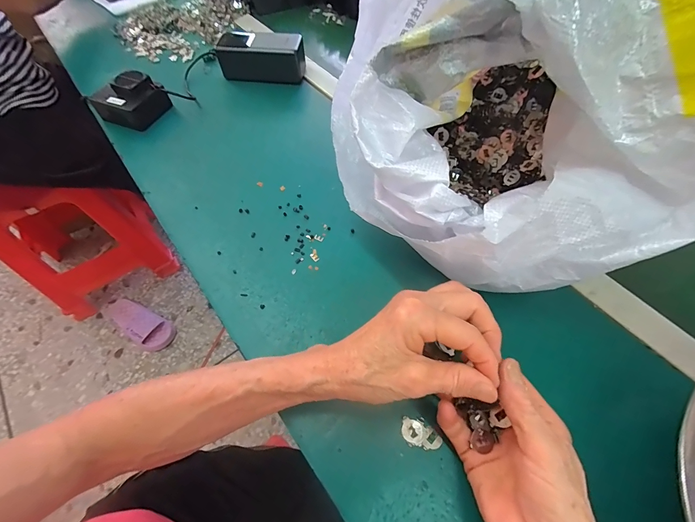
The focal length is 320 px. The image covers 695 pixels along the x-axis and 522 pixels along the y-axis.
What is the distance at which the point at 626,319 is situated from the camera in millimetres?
310

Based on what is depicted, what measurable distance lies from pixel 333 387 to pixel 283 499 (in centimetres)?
27.2

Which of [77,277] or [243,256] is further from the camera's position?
[77,277]

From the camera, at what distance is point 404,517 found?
237mm

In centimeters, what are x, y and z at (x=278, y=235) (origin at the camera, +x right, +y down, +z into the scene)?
(-7.9, -2.9, 36.5)

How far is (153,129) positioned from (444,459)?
0.55 metres

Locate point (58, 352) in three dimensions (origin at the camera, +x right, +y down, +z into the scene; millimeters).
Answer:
(-953, 300, 1063)

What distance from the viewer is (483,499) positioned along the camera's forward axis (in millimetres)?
212

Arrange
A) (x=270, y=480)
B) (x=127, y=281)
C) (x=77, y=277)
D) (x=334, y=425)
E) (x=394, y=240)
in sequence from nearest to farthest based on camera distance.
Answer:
1. (x=334, y=425)
2. (x=394, y=240)
3. (x=270, y=480)
4. (x=77, y=277)
5. (x=127, y=281)

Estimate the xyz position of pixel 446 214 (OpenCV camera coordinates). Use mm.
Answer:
(77, -36, 251)

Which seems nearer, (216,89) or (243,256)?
(243,256)

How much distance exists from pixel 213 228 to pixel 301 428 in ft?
0.77

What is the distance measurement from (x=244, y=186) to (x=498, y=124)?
1.036 ft

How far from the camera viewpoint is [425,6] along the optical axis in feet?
0.91

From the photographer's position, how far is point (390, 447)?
25.8 cm

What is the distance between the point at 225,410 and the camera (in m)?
0.24

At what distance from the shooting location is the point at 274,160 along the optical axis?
432 millimetres

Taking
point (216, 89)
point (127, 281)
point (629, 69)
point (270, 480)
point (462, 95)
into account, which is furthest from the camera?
point (127, 281)

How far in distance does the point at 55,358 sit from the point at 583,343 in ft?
4.61

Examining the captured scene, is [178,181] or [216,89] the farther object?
[216,89]

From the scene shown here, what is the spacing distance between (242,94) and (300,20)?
0.27 meters

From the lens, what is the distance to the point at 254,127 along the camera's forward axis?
0.48 metres

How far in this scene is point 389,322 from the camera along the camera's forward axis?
8.40 inches
